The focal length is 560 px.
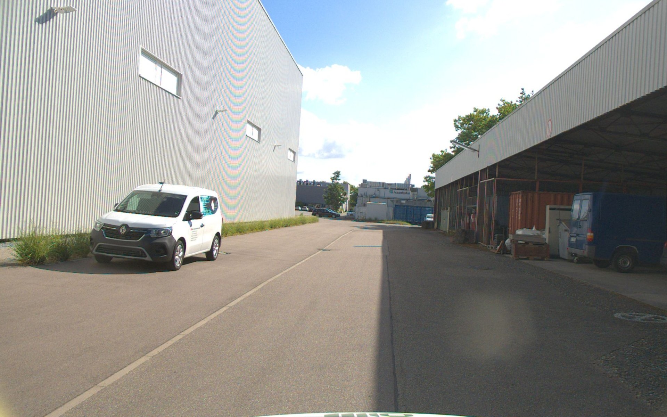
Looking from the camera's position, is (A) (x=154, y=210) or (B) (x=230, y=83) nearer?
(A) (x=154, y=210)

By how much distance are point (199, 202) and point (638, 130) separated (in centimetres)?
1843

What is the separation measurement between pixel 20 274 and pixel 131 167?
10709mm

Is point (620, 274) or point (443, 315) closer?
point (443, 315)

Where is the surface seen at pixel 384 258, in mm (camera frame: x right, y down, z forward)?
(1485, 1665, 18361)

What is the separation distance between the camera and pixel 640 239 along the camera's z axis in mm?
16698

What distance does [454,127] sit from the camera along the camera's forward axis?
6719 centimetres

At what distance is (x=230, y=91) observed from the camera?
3236 cm

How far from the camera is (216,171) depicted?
3047cm

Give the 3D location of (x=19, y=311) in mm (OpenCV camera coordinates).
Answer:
(-4164, 1315, 7306)

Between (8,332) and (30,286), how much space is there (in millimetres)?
3118

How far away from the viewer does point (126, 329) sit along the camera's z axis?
6.77m

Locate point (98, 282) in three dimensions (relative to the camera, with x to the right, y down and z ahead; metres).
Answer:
(-4.24, 1.30, 9.91)

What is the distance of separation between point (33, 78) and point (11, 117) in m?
1.30

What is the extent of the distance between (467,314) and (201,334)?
4104mm

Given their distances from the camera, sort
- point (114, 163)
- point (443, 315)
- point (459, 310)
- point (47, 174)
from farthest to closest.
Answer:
1. point (114, 163)
2. point (47, 174)
3. point (459, 310)
4. point (443, 315)

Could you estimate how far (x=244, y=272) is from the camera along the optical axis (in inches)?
506

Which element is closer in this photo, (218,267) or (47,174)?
(218,267)

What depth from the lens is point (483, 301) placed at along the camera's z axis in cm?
1004

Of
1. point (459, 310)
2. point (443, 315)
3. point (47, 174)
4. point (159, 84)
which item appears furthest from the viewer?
point (159, 84)

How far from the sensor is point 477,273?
14751 millimetres

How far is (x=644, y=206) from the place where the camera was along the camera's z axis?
55.0ft

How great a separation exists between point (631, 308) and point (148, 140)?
58.0 feet
